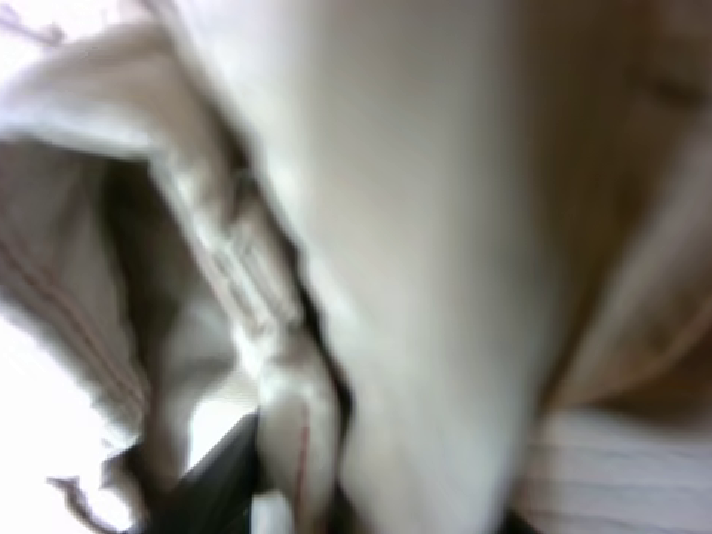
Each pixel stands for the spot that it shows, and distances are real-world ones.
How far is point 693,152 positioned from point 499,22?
1.41 inches

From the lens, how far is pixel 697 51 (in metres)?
0.071

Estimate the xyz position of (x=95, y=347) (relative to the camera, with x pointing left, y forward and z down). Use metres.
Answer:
(0.060, 0.109, 0.019)

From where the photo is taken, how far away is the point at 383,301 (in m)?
0.092

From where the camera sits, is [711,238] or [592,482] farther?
[592,482]

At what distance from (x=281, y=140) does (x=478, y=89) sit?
0.035 metres

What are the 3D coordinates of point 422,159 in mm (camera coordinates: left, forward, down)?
(-12, 87, -19)

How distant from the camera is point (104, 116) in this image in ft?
0.264

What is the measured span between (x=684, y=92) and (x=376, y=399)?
7.1cm

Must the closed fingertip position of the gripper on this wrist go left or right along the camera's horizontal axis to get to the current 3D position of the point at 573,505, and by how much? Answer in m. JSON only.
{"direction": "right", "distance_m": 0.050}

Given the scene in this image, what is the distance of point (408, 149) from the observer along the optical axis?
8.6 cm

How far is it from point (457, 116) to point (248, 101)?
0.122 ft

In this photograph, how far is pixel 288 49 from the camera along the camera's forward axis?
0.084 metres

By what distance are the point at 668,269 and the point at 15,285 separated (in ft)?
0.396

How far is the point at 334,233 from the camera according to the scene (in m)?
0.090

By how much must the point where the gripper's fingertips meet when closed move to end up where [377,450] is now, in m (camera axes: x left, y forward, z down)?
(-0.009, -0.003, 0.000)

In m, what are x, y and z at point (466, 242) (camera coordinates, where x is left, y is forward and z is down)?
(-0.020, 0.089, -0.004)

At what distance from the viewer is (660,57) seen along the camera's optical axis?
7.3 cm

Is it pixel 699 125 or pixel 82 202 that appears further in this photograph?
pixel 82 202

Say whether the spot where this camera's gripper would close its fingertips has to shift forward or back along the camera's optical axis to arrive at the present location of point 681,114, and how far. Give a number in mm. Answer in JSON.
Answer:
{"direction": "back", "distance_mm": 20}

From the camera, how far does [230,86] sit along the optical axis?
8.6cm

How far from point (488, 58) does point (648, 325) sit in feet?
0.173

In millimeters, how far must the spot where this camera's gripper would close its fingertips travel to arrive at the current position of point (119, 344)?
58

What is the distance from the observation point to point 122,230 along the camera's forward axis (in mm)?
109
